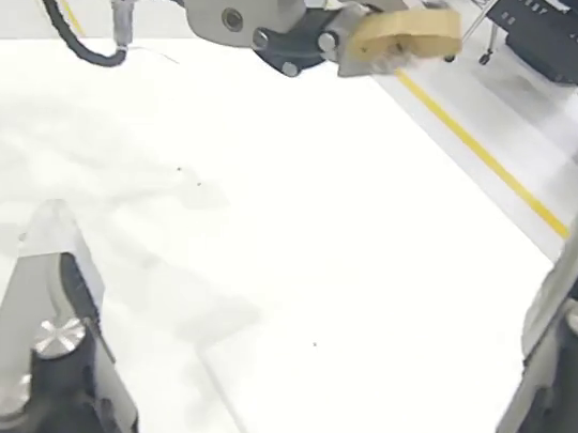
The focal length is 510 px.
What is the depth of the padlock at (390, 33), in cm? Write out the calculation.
True size ≈ 4.7 cm
Edges: (351, 36), (459, 30)
Size in the image = √((459 - 351)² + (36 - 30)²) = 108 px
Distance from the camera = focal length · true size / size in the image = 510 · 4.7 / 108 = 22.2 cm
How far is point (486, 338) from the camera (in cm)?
45.3
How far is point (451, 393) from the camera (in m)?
0.40
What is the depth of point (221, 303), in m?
0.38
